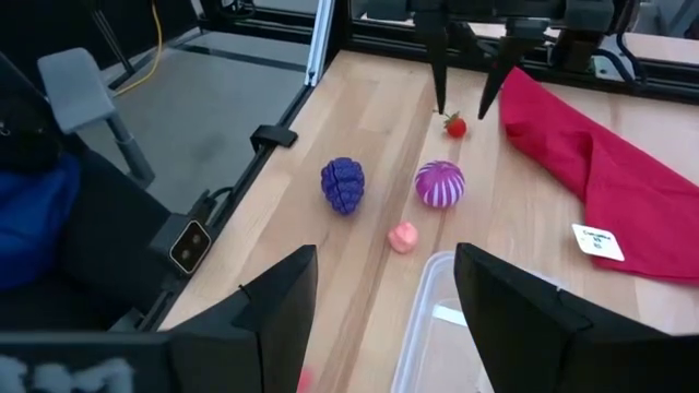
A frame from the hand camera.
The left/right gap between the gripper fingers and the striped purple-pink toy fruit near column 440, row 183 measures 0.083 meters right.
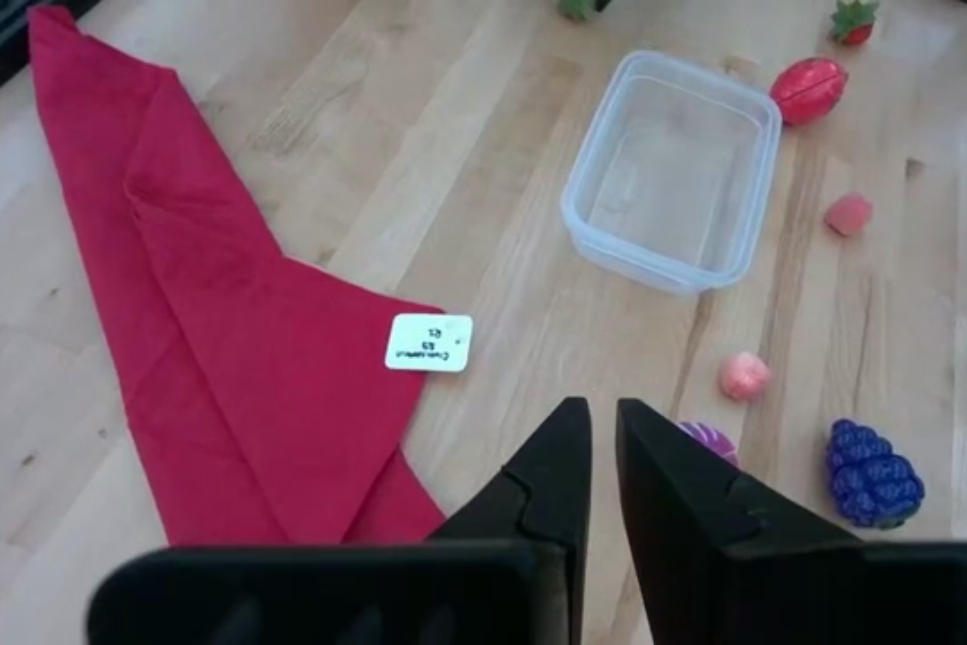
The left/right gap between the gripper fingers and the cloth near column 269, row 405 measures 0.166 meters left.
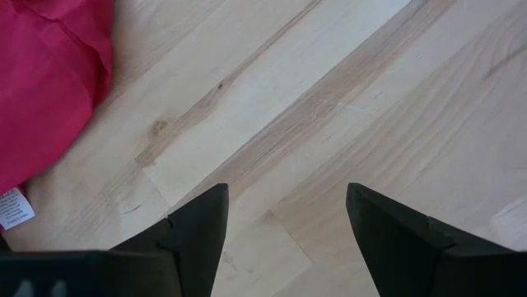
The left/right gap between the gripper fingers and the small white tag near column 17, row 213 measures 0.212 meters left.
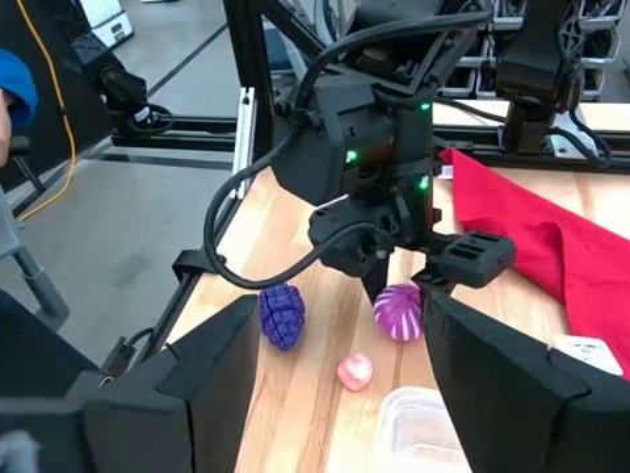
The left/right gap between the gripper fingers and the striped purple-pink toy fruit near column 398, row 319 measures 0.078 meters right.
